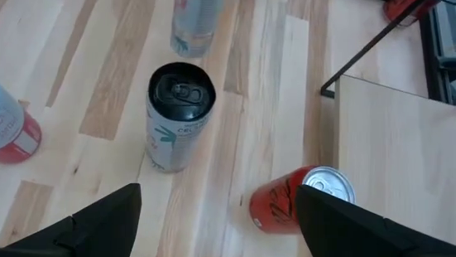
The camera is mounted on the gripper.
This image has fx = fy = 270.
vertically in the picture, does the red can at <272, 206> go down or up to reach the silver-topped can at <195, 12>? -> up
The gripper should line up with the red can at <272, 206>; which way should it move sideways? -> right
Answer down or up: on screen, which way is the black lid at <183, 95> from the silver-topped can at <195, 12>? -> down
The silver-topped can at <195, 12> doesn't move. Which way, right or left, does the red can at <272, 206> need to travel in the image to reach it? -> left
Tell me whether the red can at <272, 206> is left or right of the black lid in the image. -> right
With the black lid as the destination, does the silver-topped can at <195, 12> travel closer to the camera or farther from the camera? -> closer
